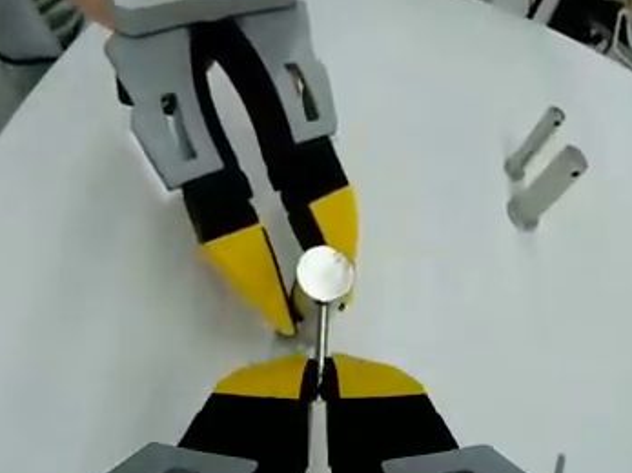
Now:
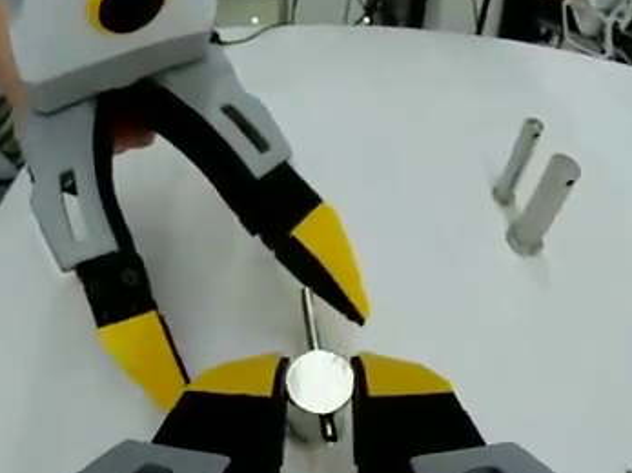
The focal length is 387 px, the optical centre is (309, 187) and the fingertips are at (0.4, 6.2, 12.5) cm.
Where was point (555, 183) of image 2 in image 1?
[562, 170]
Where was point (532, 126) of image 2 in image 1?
[555, 115]
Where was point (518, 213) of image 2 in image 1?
[522, 189]
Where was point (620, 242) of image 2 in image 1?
[606, 245]
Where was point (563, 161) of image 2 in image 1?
[574, 152]
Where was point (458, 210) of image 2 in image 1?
[468, 178]
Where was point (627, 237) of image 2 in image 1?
[614, 242]
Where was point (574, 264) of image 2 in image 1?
[561, 251]
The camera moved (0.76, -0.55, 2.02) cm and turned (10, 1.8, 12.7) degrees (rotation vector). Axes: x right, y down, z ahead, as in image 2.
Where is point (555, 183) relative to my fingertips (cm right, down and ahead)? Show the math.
Match in image 1: (562, 170)
Lens distortion: too large to triangulate
Depth by eye ≈ 17.8 cm
Right of the camera ≈ 13.2 cm
Down from the camera ≈ -0.2 cm
From the fingertips = (right, down, depth) - fingertips = (13.2, -0.2, 17.8) - (0.4, 6.2, 12.5) = (12.8, -6.4, 5.3) cm
Would the fingertips close on that exact spot? no
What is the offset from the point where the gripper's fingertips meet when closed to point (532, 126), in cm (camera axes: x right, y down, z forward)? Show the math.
Match in image 1: (555, 115)
Lens distortion: too large to triangulate
Depth by eye ≈ 20.4 cm
Right of the camera ≈ 13.5 cm
Down from the camera ≈ -3.7 cm
From the fingertips = (right, down, depth) - fingertips = (13.5, -3.7, 20.4) - (0.4, 6.2, 12.5) = (13.1, -9.9, 7.9) cm
Would the fingertips close on that exact spot? no
